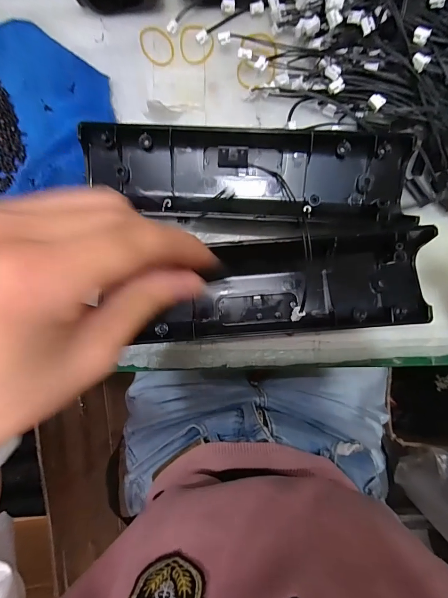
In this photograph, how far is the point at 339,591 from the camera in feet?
0.622

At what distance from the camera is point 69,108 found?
259mm

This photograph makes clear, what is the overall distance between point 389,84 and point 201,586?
1.148 feet

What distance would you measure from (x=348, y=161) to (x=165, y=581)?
305mm

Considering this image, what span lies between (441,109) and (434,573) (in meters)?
0.296

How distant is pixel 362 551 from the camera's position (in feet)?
0.689

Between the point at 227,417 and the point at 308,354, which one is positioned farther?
the point at 227,417

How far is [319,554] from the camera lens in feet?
0.690

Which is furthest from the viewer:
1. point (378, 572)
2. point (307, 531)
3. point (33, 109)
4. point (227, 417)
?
point (227, 417)

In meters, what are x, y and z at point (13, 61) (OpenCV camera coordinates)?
(-0.167, -0.188, 0.259)

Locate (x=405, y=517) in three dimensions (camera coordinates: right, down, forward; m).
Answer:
(0.536, 0.644, 0.964)

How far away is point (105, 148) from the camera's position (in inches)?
9.88

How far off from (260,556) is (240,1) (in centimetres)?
40.1

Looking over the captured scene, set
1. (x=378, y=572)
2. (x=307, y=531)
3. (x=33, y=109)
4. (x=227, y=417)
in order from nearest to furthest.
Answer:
1. (x=378, y=572)
2. (x=307, y=531)
3. (x=33, y=109)
4. (x=227, y=417)

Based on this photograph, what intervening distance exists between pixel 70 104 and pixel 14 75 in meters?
0.052

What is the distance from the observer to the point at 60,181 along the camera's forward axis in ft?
0.838

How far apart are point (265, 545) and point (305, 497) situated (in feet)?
0.166

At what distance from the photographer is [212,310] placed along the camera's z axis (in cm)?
25.7

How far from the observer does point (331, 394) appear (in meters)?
0.448

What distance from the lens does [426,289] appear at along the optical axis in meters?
0.253

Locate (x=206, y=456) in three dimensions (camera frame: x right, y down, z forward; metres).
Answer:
(-0.019, 0.173, 0.361)

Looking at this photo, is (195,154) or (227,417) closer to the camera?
(195,154)

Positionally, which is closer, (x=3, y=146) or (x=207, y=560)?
(x=207, y=560)
